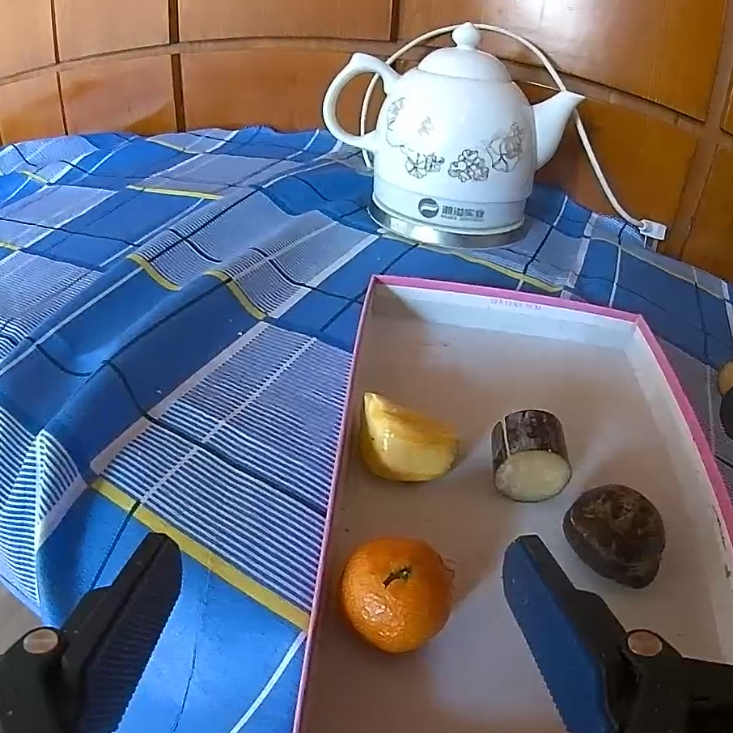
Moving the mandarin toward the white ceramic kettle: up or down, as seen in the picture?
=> Up.
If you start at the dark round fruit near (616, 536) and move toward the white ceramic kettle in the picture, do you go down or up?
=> Up.
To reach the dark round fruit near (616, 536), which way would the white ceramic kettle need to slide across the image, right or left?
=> Right.
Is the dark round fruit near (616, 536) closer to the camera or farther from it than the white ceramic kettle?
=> Closer.
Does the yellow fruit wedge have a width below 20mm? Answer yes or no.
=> No.
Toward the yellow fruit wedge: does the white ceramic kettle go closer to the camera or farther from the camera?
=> Closer.
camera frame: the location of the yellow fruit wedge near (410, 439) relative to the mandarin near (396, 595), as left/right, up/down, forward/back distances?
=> Right: 12mm, up: 47mm and forward: 59mm.
